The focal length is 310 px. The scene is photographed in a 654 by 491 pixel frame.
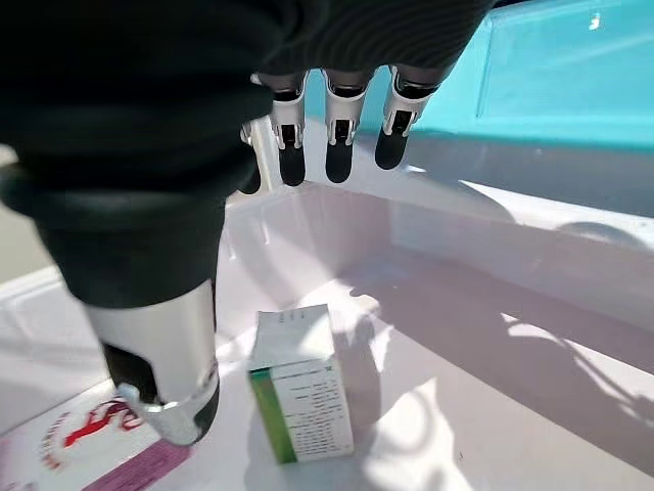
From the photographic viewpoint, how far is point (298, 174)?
0.153 meters

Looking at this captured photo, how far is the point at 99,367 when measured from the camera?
0.199 metres

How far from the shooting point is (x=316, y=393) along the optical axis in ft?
0.468

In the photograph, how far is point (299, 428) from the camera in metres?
0.152

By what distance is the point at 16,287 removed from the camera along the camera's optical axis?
17.1cm

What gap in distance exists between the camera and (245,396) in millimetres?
203

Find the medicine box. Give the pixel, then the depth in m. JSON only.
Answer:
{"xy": [298, 397], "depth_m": 0.143}

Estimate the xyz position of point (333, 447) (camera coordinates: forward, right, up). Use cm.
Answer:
(16.2, 0.6, -10.3)

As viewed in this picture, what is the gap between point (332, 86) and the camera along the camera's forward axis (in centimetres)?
10.6

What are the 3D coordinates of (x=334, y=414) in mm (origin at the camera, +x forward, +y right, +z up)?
(151, 6, -80)

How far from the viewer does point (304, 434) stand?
6.08 inches
